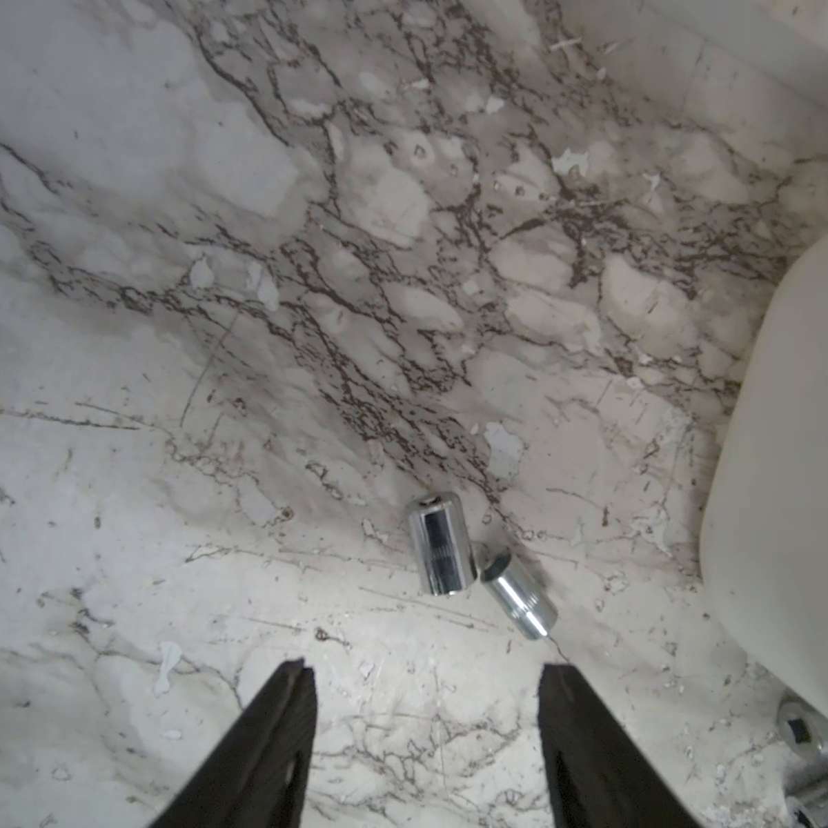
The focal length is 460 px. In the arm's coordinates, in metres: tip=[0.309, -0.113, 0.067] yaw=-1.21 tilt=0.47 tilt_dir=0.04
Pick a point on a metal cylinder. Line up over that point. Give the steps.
Metal cylinder: pixel (435, 515)
Where the gripper would land: (397, 581)
Gap right in the picture ≈ 0.010 m
Gap up in the picture ≈ 0.023 m
Picture right, in the arm's axes = (cos(yaw), sin(yaw)) = (cos(-1.21), sin(-1.21)) = (0.353, -0.936)
Picture up, in the arm's axes = (-sin(yaw), cos(yaw)) = (0.936, 0.353)
Move = gap right · picture right + gap up · picture up = 0.010 · (0.353, -0.936) + 0.023 · (0.936, 0.353) = (0.025, -0.001) m
Goal = tip + move = (0.309, -0.113) + (0.025, -0.001) = (0.334, -0.114) m
Distance to move = √(0.025² + (-0.001)²) = 0.025 m
Lined up before moving (within 0.02 m)? 0.025 ≥ 0.02, so no
